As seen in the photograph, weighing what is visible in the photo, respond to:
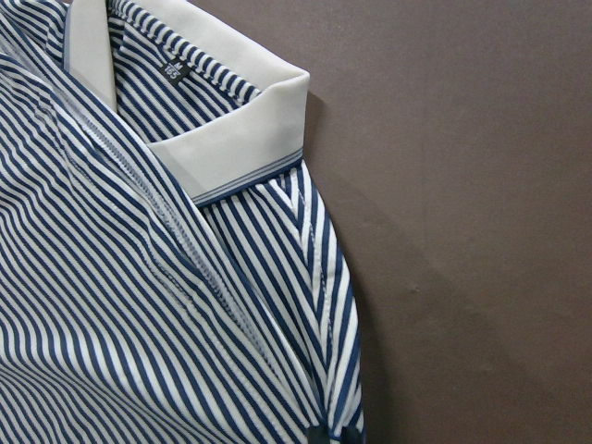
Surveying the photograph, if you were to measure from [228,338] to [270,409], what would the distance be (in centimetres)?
3.6

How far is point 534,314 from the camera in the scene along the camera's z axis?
6.53 inches

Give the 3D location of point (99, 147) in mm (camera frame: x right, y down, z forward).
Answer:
(-109, -40, 236)

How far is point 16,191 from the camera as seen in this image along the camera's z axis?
0.849 feet

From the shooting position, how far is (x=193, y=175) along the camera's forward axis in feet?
0.717

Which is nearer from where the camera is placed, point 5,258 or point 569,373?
point 569,373

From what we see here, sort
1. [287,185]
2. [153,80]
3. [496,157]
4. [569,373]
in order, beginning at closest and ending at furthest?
[569,373] → [496,157] → [287,185] → [153,80]

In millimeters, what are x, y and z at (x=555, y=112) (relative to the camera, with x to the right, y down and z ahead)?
(106, -44, 175)

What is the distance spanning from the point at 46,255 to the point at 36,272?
1.2cm

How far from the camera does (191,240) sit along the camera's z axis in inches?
8.08

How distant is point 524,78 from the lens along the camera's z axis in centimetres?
18.1

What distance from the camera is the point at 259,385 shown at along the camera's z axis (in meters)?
0.188

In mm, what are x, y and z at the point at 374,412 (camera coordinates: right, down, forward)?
(32, 81, 180)

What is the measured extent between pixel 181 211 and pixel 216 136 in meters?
0.041

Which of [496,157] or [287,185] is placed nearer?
[496,157]

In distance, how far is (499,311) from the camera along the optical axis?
170 mm

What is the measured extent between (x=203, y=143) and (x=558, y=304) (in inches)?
6.81

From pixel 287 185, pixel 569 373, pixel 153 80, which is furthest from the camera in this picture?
pixel 153 80

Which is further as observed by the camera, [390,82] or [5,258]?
[5,258]

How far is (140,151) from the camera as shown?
0.721 ft

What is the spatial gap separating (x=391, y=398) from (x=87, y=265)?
0.558 ft

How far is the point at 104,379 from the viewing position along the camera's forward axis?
20.8 cm

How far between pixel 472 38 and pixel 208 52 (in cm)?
13.2
